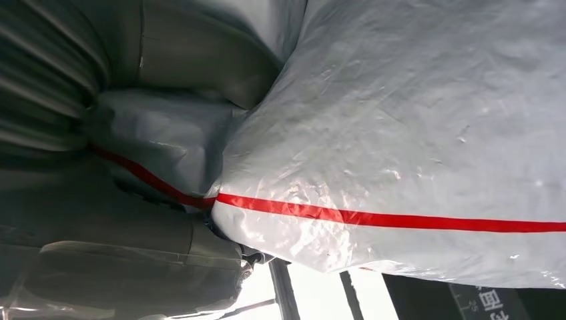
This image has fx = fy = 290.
Looking through the camera, the surface at (465,289) is about 24.9 centimeters away.
Between the surface at (404,286) and the surface at (465,289), the distance is 5.0 centimeters.
From the viewpoint of this photo, the surface at (404,286) is 26.3 centimeters away.
The camera's distance to the surface at (422,288) comes out to 25.9 centimeters.
